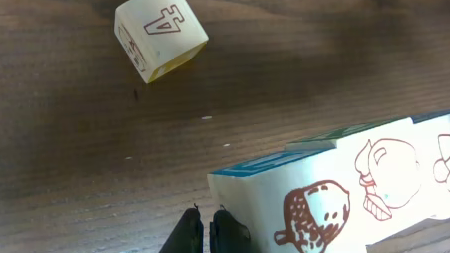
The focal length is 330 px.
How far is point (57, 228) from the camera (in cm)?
14.4
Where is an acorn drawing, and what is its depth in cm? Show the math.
Position in the image: (316, 204)
Edges: (297, 249), (329, 180)
Apparent span = sqrt((329 - 297)^2 + (249 - 180)^2) = 76 px
Actual span: about 2.0 cm
Distance from the camera = focal length * actual span / apparent span = 330 * 2.0 / 76 = 8.7 cm
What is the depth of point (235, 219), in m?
0.09
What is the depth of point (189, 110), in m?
0.17
